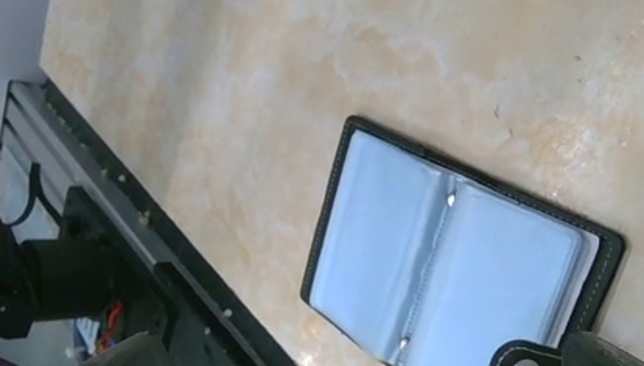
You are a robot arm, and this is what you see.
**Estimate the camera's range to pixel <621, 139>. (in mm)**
240 millimetres

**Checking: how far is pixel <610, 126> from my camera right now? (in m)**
0.243 metres

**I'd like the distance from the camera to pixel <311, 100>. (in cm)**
37.5 centimetres

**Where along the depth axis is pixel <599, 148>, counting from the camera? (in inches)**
9.7 inches

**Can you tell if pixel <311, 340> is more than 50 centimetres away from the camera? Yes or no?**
No

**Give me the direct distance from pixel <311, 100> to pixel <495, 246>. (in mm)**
147 millimetres

